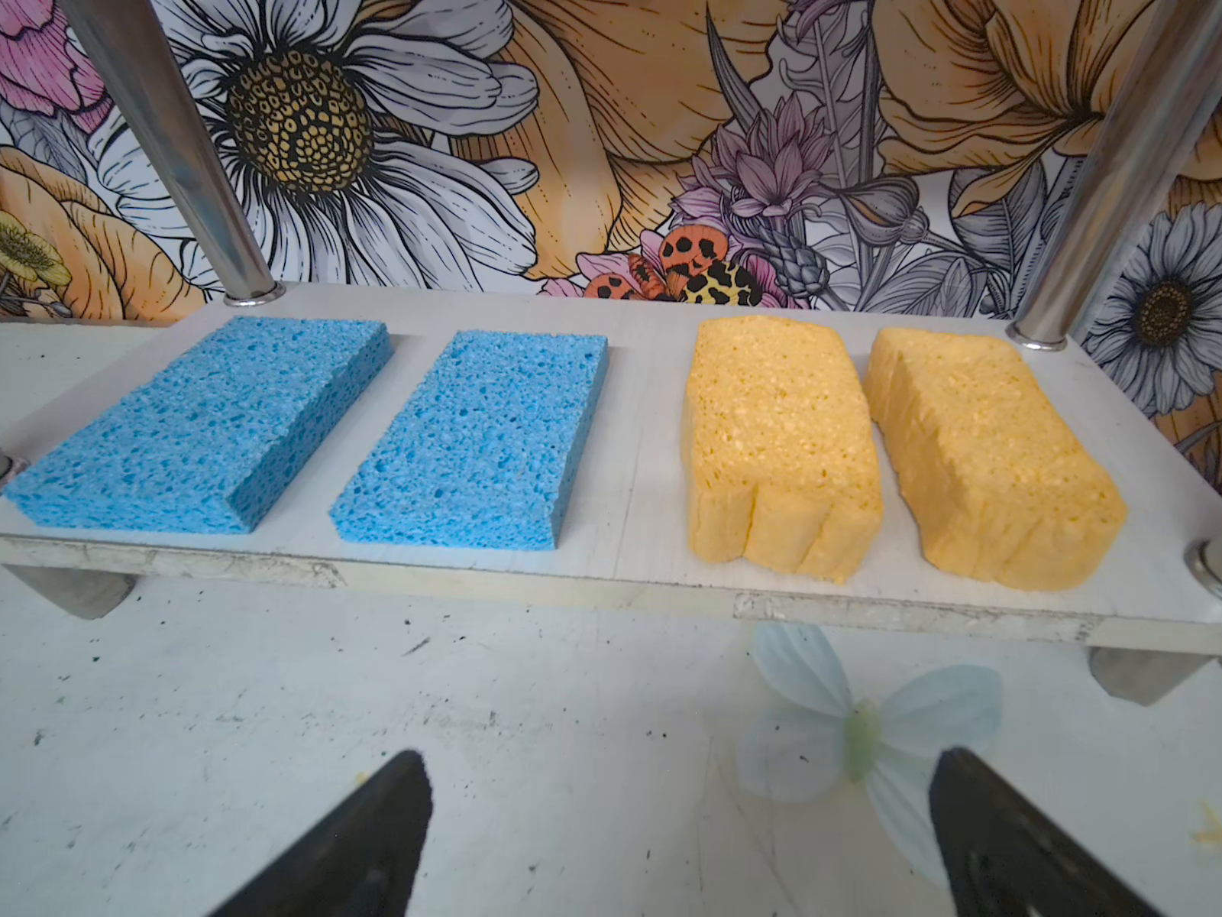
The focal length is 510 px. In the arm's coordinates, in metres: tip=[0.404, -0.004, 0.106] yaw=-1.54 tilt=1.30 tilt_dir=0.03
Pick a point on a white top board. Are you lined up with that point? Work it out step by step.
White top board: at (622, 562)
Going straight down, the gripper lands at: (674, 908)
Gap right in the picture ≈ -0.019 m
Gap up in the picture ≈ 0.077 m
Picture right, in the arm's axes = (cos(yaw), sin(yaw)) = (cos(-1.54), sin(-1.54)) = (0.031, -1.000)
Picture up, in the arm's axes = (-sin(yaw), cos(yaw)) = (1.000, 0.031)
Move = gap right × picture right + gap up × picture up = -0.019 × (0.031, -1.000) + 0.077 × (1.000, 0.031) = (0.076, 0.021) m
Goal = tip + move = (0.404, -0.004) + (0.076, 0.021) = (0.480, 0.017) m
Length of the move = √(0.076² + 0.021²) = 0.079 m
Lined up (within 0.02 m)? 0.079 ≥ 0.02, so no
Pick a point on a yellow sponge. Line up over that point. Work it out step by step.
Yellow sponge: at (780, 453)
Going straight down, the gripper lands at: (674, 908)
Gap right in the picture ≈ 0.033 m
Gap up in the picture ≈ 0.091 m
Picture right, in the arm's axes = (cos(yaw), sin(yaw)) = (cos(-1.54), sin(-1.54)) = (0.031, -1.000)
Picture up, in the arm's axes = (-sin(yaw), cos(yaw)) = (1.000, 0.031)
Move = gap right × picture right + gap up × picture up = 0.033 × (0.031, -1.000) + 0.091 × (1.000, 0.031) = (0.092, -0.030) m
Goal = tip + move = (0.404, -0.004) + (0.092, -0.030) = (0.496, -0.034) m
Length of the move = √(0.092² + (-0.030)²) = 0.097 m
Lined up before moving (within 0.02 m)? 0.097 ≥ 0.02, so no
